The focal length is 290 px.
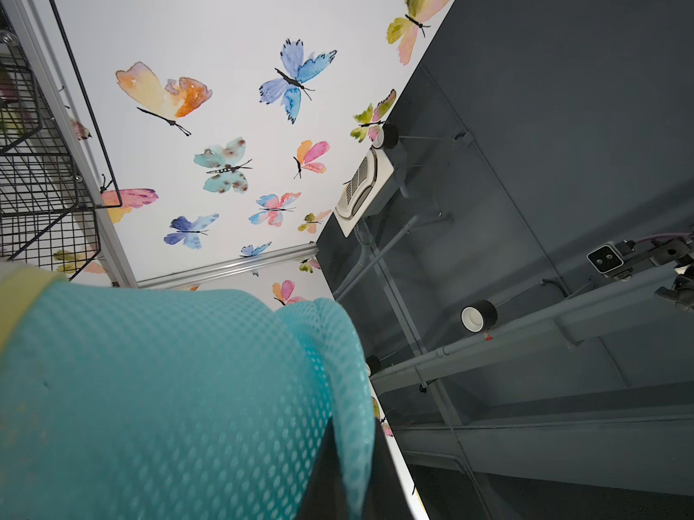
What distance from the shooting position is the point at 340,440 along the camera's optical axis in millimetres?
73

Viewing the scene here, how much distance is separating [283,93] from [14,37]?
31.0 cm

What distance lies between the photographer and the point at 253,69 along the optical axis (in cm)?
45.0

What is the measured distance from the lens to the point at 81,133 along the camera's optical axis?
0.42 meters

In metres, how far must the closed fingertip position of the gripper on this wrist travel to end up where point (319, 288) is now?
0.91

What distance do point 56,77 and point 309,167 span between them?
1.395 ft

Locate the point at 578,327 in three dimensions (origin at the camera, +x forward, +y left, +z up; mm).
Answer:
(1638, -1318, -362)

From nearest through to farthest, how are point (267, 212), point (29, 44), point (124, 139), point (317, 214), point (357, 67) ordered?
point (29, 44) < point (124, 139) < point (357, 67) < point (267, 212) < point (317, 214)

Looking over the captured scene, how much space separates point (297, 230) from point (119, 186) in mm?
464

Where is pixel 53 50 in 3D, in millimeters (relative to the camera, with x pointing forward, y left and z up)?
(329, 323, 216)

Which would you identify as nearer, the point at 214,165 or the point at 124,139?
the point at 124,139

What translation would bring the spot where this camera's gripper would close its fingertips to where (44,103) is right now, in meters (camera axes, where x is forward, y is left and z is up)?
(0.242, 0.343, 0.218)

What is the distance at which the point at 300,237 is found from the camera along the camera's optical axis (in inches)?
38.01

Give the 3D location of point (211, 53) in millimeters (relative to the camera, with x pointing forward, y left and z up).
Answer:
(407, 185, 266)

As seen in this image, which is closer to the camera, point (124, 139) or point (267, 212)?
point (124, 139)

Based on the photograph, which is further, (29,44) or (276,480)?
(29,44)

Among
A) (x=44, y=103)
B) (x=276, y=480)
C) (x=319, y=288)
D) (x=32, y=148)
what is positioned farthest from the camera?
(x=319, y=288)

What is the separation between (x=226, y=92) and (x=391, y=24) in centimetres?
28.5

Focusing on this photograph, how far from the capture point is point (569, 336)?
1.67 meters

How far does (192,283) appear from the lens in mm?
833

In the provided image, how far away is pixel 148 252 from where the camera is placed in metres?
0.69

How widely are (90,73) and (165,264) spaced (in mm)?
476

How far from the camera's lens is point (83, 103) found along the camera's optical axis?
387 millimetres

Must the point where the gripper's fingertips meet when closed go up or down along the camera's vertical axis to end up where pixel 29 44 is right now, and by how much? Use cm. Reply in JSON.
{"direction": "up", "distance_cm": 24.9}

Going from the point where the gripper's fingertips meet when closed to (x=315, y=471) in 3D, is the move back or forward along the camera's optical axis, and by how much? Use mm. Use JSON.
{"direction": "back", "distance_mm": 25}

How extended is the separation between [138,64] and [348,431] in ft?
1.62

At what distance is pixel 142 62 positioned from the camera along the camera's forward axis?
38.2 cm
